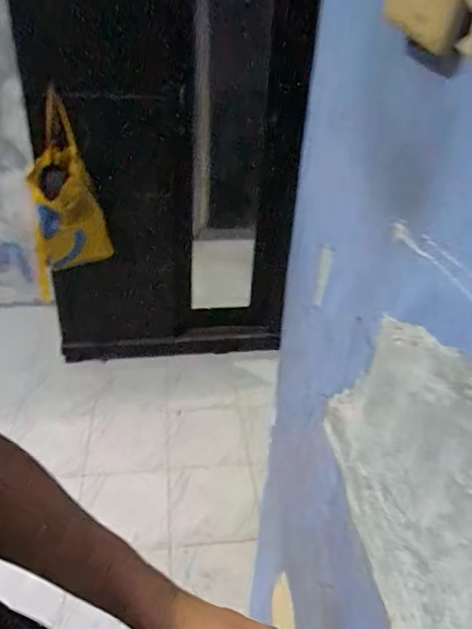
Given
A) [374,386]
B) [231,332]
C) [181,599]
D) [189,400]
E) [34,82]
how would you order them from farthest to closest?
[231,332] → [189,400] → [34,82] → [374,386] → [181,599]

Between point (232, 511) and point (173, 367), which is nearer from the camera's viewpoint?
point (232, 511)

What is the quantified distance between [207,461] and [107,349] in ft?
2.33

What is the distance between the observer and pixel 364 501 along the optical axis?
0.45 meters

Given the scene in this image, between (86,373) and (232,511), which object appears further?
(86,373)

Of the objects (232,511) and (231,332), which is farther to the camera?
(231,332)

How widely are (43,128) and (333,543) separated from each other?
1553 millimetres

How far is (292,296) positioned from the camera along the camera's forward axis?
2.188 feet

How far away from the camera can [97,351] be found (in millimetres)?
2149

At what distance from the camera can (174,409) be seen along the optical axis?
194.0cm

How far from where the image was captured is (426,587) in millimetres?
343

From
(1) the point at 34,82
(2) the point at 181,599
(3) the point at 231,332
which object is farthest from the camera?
(3) the point at 231,332

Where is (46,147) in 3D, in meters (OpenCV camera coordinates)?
(-0.629, -0.553, 1.610)

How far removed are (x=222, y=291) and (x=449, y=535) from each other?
1921mm

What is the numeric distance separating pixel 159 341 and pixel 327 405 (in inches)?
67.71

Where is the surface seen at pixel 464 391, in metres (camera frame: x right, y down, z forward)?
(0.135, 0.046, 0.288)

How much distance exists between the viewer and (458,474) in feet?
0.98

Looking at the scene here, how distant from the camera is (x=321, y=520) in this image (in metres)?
0.58

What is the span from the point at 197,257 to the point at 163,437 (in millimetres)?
819

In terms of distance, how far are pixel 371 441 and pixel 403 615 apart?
5.23 inches

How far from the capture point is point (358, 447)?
0.46 metres

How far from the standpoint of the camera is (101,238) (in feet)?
5.77

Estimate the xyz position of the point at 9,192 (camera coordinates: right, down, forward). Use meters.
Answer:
(-0.964, -0.520, 2.074)
